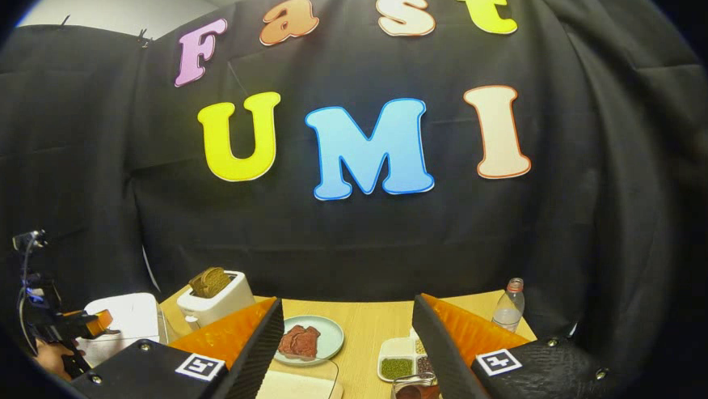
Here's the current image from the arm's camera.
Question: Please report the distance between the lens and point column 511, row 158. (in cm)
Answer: It's 65.4 centimetres away.

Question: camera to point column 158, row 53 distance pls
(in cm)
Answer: That's 68.7 centimetres.

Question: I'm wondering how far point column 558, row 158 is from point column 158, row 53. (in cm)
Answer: About 156.6 centimetres apart.

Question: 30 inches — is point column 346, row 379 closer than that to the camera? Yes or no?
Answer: yes

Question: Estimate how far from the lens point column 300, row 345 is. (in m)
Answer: It's about 0.527 metres away.

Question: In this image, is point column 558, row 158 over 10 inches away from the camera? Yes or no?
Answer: yes

